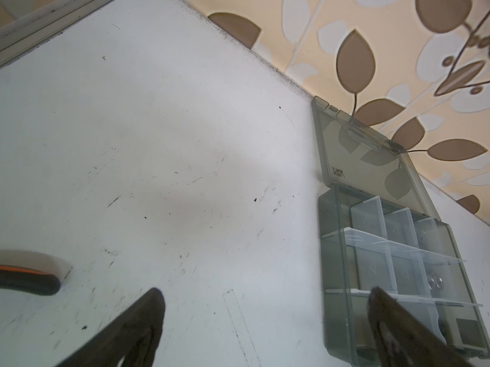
(1) How far would my fingertips travel in a straight line to get to the orange-and-black handle?
a. 17 cm
b. 5 cm
c. 3 cm
d. 9 cm
Solution: a
